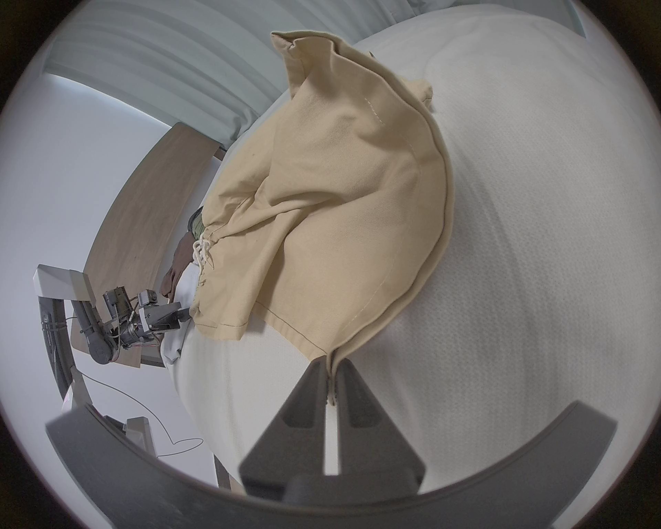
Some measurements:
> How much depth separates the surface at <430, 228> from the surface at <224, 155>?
Around 1016 mm, I think.
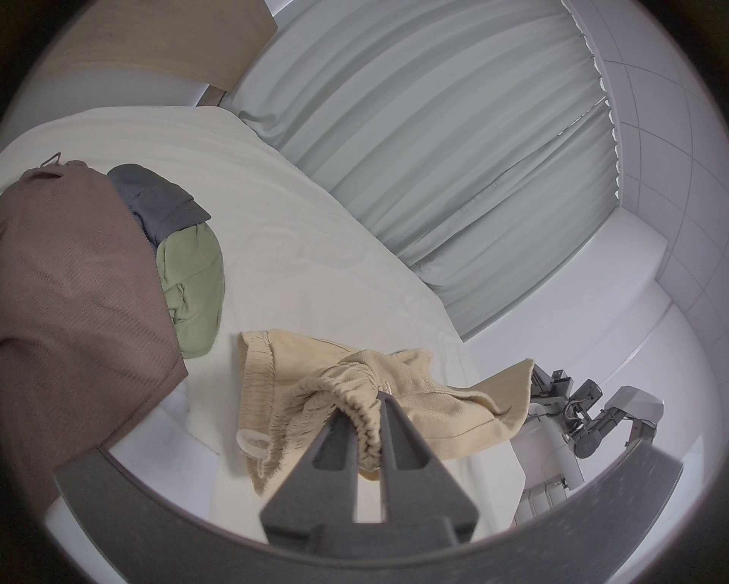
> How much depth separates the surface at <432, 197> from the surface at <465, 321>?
Around 795 mm, I think.
